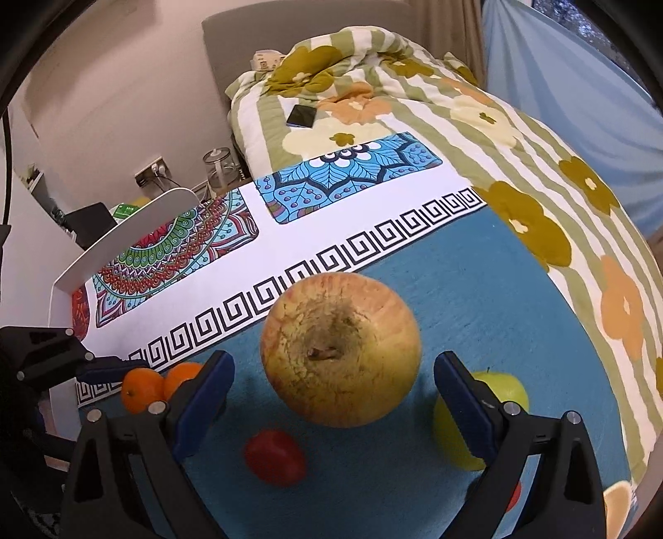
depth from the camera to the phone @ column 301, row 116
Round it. 24 in
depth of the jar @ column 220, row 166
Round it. 38 in
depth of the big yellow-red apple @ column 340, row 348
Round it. 4 in
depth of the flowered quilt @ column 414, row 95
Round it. 26 in
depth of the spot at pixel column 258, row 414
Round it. 5 in
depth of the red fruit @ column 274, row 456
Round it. 4 in
